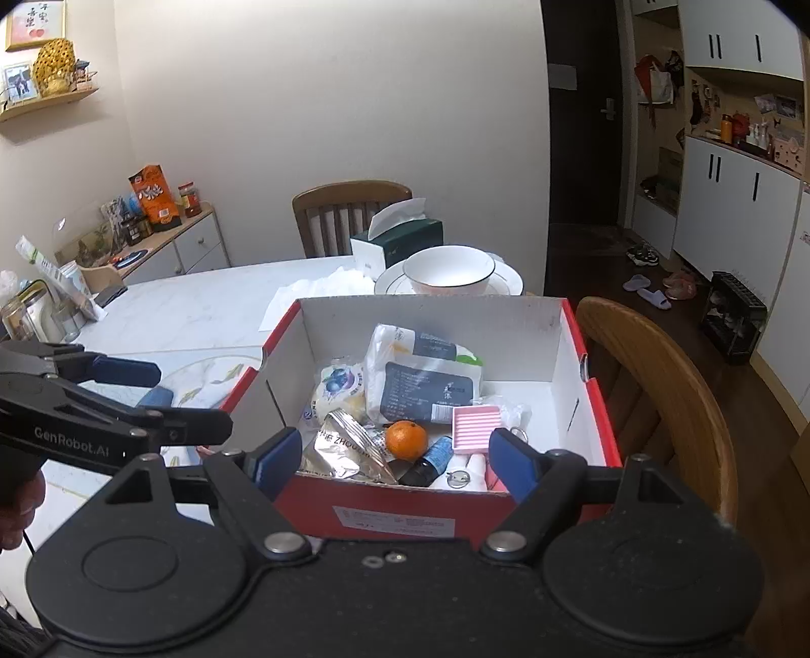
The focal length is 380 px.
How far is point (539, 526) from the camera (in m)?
0.06
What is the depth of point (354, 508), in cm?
22.6
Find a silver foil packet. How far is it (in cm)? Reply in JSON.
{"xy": [344, 451], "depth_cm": 28.8}
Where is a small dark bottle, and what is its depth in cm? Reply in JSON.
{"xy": [430, 458], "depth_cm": 30.9}
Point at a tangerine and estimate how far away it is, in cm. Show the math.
Position in the image: (406, 439)
Edges: (384, 438), (428, 443)
Size in pixels = sqrt((428 - 384)**2 + (443 - 438)**2) = 44 px
True size ~ 3.7 cm
Depth = focal length * true size / size in pixels = 380 * 3.7 / 44 = 32.0 cm
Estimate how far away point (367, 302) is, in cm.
38.1
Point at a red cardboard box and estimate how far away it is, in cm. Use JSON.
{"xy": [400, 517], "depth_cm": 22.2}
